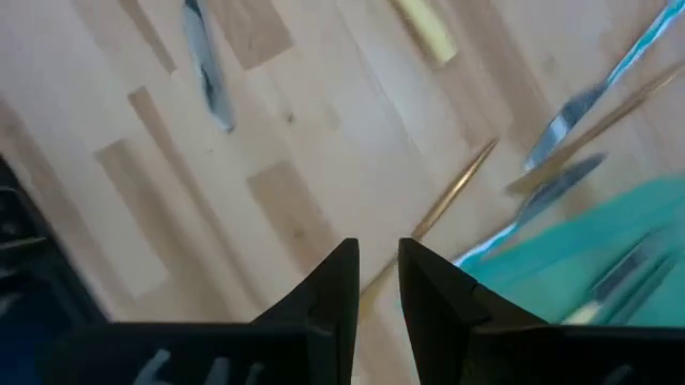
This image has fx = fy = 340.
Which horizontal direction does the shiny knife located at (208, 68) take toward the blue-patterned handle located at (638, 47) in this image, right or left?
Right.
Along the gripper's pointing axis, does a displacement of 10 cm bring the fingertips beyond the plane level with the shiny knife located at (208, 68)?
No.
